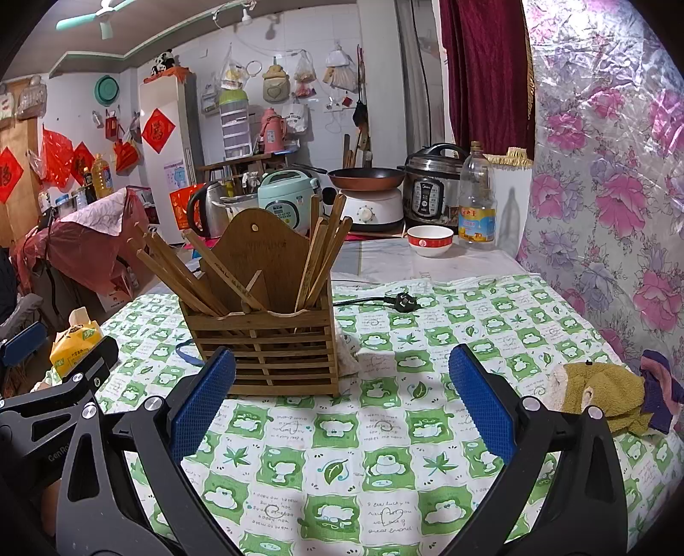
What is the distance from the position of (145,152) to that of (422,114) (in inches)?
100.57

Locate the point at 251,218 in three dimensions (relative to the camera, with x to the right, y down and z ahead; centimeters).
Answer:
(-9.0, -5.5, 24.5)

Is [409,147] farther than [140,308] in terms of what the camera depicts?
Yes

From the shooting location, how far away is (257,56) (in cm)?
169.8

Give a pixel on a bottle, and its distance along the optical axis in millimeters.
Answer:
[476,201], 615 millimeters

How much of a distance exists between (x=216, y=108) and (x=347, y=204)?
209.5cm

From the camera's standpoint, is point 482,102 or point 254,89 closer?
point 482,102

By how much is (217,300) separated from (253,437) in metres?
0.144

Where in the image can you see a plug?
(402, 301)

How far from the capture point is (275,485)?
0.166 m

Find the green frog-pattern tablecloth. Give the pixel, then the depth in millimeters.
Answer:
(384, 449), 197 millimeters

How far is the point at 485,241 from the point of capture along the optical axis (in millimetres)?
625

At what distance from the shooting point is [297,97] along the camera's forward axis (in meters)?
1.918

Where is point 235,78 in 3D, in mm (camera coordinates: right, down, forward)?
(-983, -1789, 1780)

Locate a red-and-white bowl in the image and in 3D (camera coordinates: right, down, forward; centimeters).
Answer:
[429,239], at (20.7, -8.1, 60.0)

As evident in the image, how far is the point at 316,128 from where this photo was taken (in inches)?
81.30

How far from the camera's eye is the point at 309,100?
6.346 ft

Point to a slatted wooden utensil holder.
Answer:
(267, 342)

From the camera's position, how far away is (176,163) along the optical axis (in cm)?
187.5

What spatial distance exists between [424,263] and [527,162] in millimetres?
385

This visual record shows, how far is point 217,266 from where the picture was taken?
0.181 metres

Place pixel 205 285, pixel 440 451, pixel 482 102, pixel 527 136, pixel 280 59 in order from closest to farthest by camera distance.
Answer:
pixel 440 451 → pixel 205 285 → pixel 527 136 → pixel 482 102 → pixel 280 59
